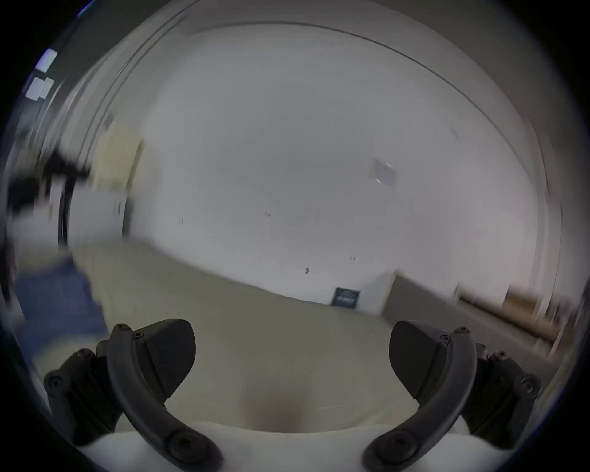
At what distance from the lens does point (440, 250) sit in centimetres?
110.1

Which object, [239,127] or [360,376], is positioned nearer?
[360,376]

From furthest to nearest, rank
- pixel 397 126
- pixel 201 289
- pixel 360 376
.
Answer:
pixel 397 126
pixel 201 289
pixel 360 376

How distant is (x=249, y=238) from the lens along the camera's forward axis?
1.12 meters

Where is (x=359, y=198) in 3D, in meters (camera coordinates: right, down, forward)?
(0.428, -0.253, 1.093)

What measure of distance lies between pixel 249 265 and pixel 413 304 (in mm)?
1028

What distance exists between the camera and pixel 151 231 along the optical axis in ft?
3.73

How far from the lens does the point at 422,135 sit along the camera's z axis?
1.06m

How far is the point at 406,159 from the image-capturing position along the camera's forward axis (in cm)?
108.1

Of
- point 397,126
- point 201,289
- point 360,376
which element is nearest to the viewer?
point 360,376

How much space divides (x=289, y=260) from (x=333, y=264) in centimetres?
28.9

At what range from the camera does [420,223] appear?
1092 millimetres

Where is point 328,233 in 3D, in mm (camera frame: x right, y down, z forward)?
(214, -18, 1114)

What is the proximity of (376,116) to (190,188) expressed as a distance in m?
1.52

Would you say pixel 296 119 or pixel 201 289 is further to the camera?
pixel 296 119

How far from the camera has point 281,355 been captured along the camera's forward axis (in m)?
0.53

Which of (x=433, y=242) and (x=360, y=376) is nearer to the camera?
(x=360, y=376)

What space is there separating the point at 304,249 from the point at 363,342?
0.66 meters

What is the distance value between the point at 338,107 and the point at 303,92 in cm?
30.4

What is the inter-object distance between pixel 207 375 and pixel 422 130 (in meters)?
2.02

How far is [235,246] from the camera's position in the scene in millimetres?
1124

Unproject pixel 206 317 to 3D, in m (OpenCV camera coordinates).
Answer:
(-0.393, 0.361, 0.661)

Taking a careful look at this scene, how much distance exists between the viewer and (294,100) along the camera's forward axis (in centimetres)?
107.4
